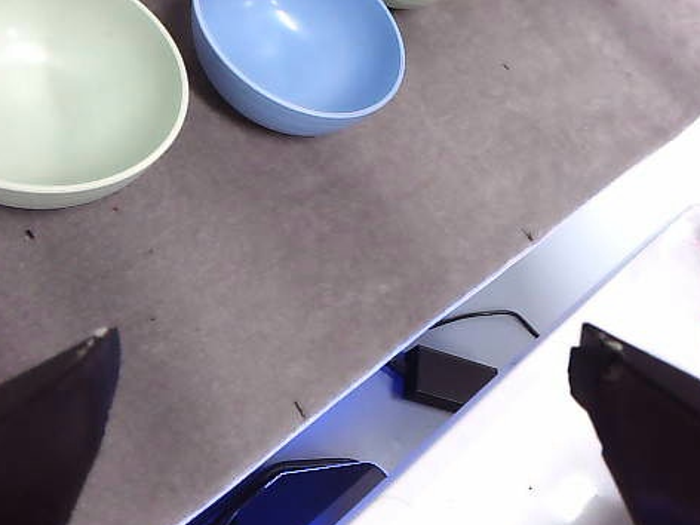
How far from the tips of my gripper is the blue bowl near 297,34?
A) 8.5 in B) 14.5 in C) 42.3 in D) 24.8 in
B) 14.5 in
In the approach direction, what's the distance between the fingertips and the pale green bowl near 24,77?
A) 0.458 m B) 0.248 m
B) 0.248 m
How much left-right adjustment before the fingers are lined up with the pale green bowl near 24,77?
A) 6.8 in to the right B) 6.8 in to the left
B) 6.8 in to the left
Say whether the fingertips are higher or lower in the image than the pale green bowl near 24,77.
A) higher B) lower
B) lower
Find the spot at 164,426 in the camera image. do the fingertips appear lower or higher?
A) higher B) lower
A) higher
